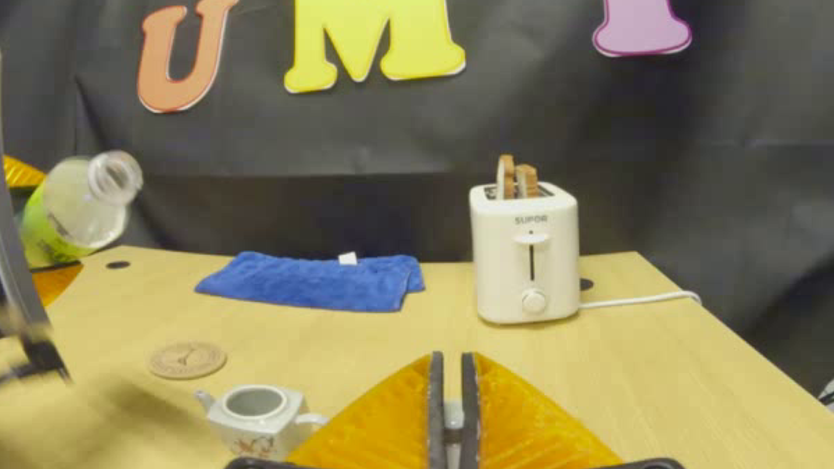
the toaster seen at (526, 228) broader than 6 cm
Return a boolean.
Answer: True
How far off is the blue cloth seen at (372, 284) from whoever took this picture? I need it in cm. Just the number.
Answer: 67.3
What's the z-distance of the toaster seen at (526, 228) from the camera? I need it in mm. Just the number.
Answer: 491
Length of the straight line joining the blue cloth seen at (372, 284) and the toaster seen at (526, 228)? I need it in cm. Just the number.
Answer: 29.3
